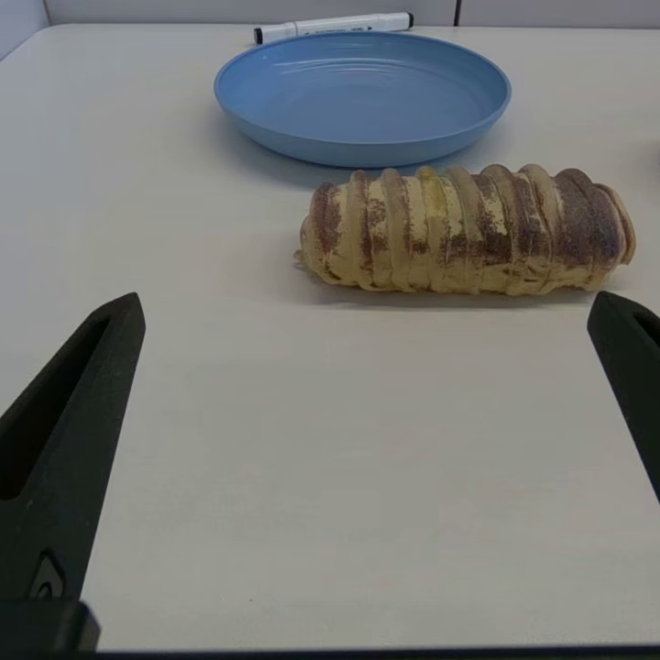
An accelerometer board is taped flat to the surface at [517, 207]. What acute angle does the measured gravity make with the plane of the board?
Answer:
75°.
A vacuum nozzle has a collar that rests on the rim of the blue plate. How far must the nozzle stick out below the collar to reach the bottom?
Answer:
2.2 centimetres.
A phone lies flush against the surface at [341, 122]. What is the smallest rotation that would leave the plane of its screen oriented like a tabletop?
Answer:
1°.
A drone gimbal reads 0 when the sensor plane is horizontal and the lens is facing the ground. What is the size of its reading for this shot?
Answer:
48°.
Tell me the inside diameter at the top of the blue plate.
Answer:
19.5 centimetres.
